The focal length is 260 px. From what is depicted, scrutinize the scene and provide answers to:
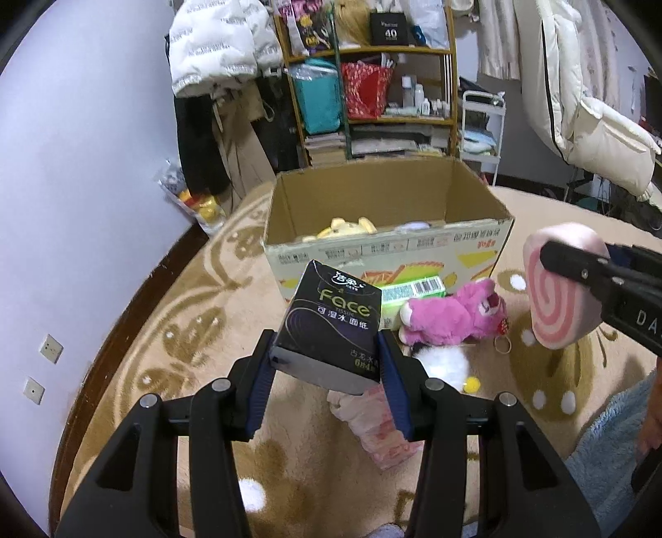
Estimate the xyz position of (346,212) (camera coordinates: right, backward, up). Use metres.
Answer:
(0.027, -0.352, 0.081)

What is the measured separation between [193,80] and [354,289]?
2.714ft

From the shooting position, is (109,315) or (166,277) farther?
(166,277)

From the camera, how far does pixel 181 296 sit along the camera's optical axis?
0.356m

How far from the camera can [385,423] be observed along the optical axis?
0.183 meters

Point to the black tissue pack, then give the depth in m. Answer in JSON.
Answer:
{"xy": [331, 331], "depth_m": 0.107}

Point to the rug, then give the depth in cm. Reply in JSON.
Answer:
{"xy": [145, 352], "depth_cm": 28.7}

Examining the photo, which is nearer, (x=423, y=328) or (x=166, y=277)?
(x=423, y=328)

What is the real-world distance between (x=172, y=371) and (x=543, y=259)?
392mm

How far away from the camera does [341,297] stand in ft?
0.408

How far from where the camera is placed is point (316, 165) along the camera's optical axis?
1097mm

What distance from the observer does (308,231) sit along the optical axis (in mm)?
371

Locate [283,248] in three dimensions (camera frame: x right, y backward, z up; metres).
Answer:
(-0.036, -0.205, 0.018)

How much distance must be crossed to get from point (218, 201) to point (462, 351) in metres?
1.120

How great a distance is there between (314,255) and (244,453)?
20.0 cm

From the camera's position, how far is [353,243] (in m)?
0.205

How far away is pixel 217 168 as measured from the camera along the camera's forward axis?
949 mm

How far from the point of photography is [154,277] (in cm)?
100.3
